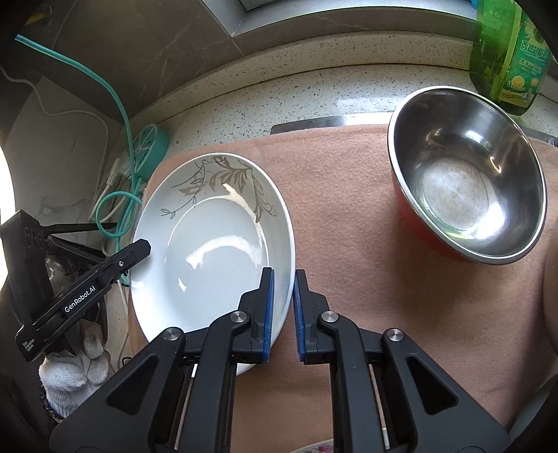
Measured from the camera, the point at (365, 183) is 0.149 meters away.
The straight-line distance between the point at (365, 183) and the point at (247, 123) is 0.181 meters.
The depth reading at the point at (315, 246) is 0.151 meters.
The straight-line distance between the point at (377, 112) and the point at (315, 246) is 0.161 meters.
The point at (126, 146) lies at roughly 0.385 meters from the camera.
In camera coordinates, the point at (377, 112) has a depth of 0.192 meters.
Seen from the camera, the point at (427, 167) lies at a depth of 0.125 meters.
